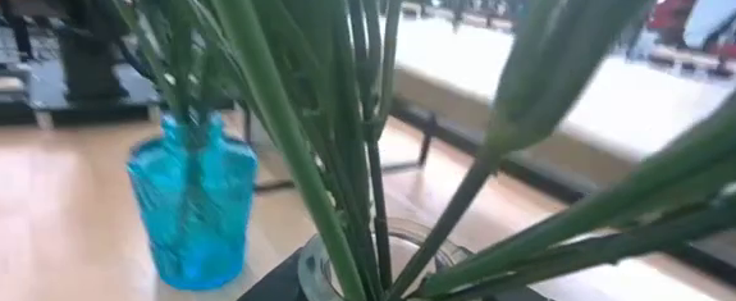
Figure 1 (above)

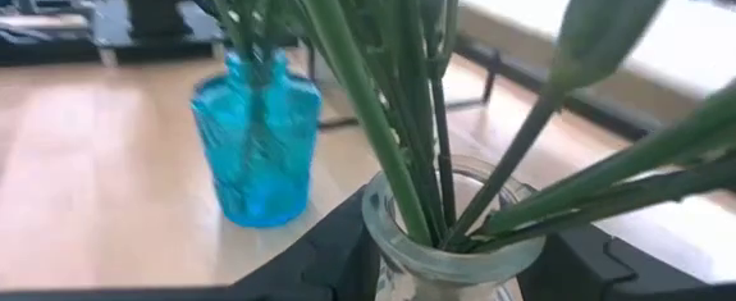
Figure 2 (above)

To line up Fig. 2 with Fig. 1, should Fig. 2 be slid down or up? Down
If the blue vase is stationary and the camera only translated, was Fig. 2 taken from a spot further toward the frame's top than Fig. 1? No
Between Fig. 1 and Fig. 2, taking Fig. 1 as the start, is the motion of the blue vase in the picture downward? No
